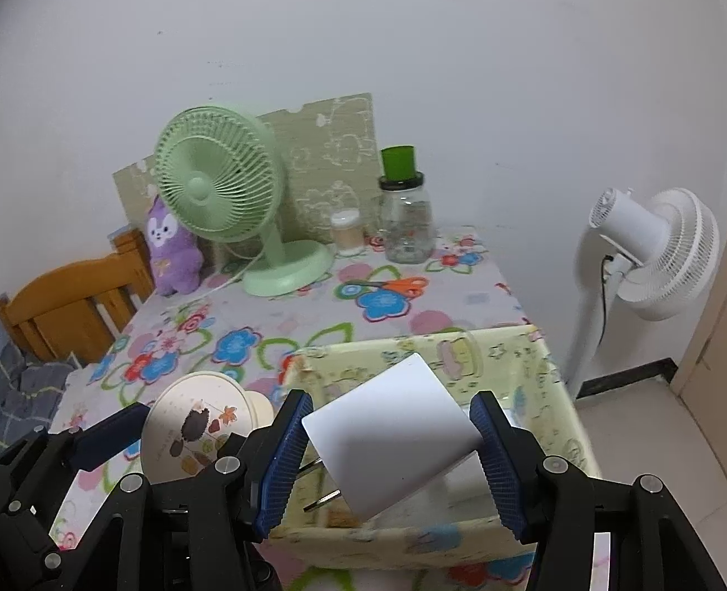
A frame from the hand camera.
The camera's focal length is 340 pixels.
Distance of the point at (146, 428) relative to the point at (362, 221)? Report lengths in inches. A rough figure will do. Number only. 20
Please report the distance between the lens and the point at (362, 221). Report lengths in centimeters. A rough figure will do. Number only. 60
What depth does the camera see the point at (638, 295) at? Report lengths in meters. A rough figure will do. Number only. 0.50
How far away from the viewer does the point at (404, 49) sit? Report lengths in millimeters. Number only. 491
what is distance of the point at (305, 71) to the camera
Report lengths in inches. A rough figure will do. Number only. 20
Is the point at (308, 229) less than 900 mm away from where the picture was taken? Yes
